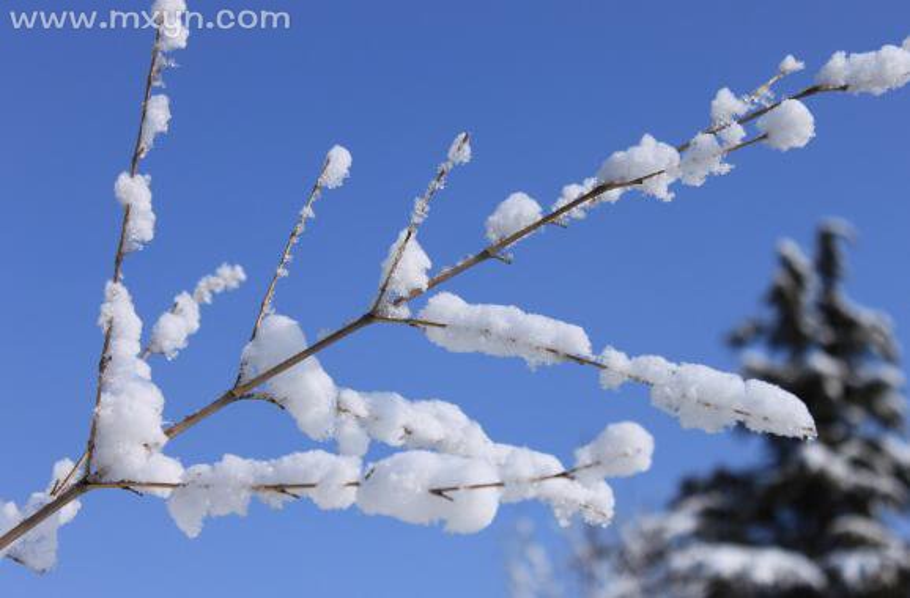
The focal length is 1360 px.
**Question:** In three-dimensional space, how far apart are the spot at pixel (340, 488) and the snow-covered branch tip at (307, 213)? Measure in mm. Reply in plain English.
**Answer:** The actual distance between the spot at pixel (340, 488) and the snow-covered branch tip at (307, 213) is close to 116 millimetres.

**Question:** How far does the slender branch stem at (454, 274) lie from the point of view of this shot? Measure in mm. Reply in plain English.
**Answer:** Looking through the camera, the slender branch stem at (454, 274) is about 455 millimetres away.

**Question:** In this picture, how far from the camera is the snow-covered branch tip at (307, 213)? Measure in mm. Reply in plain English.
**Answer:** Along the camera's viewing axis, the snow-covered branch tip at (307, 213) is 505 millimetres out.

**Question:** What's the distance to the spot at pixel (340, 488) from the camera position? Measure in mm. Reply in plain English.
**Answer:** The distance between the camera and the spot at pixel (340, 488) comes out to 438 millimetres.

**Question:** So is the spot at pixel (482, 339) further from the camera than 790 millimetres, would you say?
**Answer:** no

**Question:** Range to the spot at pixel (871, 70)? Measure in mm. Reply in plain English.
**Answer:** The distance between the lens and the spot at pixel (871, 70) is 473 millimetres.

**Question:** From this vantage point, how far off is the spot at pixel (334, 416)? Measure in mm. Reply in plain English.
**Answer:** From the lens, the spot at pixel (334, 416) is about 481 millimetres away.

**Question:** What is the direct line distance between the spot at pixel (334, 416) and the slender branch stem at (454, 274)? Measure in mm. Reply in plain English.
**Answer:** A straight line from the spot at pixel (334, 416) to the slender branch stem at (454, 274) would be 70 millimetres long.

